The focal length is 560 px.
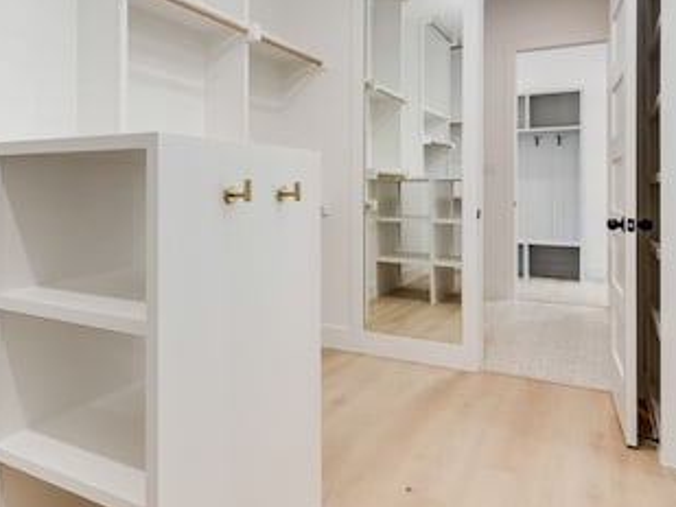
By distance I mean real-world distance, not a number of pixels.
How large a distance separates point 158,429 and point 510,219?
155 inches

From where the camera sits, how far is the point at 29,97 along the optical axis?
176 cm

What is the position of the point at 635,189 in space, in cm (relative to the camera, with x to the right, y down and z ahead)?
(106, -25, 217)

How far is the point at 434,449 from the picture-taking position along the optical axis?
85.5 inches

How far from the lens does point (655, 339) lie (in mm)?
2673

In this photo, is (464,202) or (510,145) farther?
(510,145)

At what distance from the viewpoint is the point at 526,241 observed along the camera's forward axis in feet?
19.9

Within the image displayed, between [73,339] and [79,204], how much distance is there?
1.25 feet

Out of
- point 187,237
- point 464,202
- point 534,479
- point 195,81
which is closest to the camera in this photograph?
point 187,237

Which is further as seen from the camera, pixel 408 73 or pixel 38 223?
pixel 408 73

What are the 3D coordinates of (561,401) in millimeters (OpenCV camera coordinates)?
(937, 611, 2689)

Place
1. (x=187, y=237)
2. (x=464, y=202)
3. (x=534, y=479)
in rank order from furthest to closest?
(x=464, y=202) → (x=534, y=479) → (x=187, y=237)

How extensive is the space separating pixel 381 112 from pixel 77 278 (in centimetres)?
216

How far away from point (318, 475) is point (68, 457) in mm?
719

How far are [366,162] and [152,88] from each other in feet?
4.48

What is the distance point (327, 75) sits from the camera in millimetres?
3223

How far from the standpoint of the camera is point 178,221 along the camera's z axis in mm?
1066

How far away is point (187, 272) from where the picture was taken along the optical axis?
3.61 ft

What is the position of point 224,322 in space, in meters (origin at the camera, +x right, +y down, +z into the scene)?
(-0.26, 0.14, 1.23)

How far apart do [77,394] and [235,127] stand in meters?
1.41

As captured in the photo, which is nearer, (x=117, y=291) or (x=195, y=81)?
(x=117, y=291)

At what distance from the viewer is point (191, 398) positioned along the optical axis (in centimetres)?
114

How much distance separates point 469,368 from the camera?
3.08m
